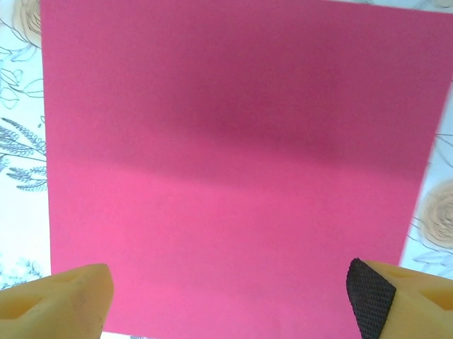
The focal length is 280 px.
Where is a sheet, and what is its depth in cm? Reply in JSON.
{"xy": [233, 177], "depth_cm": 13.9}
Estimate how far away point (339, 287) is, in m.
0.153
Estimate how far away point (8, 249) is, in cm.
15.2
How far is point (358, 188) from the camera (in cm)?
13.9
